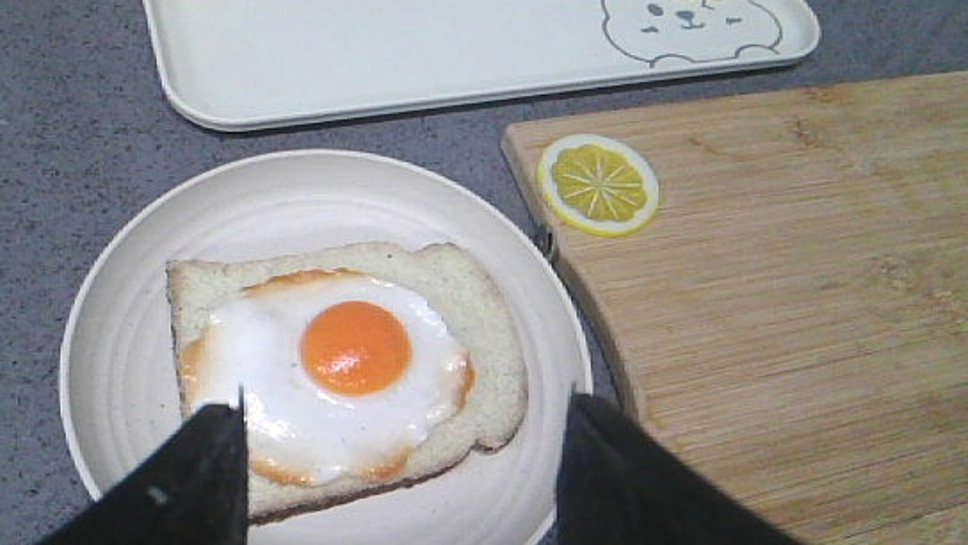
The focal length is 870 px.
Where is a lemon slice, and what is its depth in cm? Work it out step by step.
Location: (598, 184)
Endpoints: (538, 165), (658, 205)
Apparent size = √((658 - 538)² + (205 - 165)²) = 126 px
True size ≈ 5.9 cm
Depth = focal length × true size / apparent size = 870 × 5.9 / 126 = 40.7 cm
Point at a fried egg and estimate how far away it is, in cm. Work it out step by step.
Location: (346, 362)
Endpoints: (245, 290), (409, 454)
Apparent size = √((409 - 245)² + (454 - 290)²) = 232 px
True size ≈ 8.9 cm
Depth = focal length × true size / apparent size = 870 × 8.9 / 232 = 33.4 cm
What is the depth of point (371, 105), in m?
0.427
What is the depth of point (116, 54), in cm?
43.4
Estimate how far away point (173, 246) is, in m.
0.360
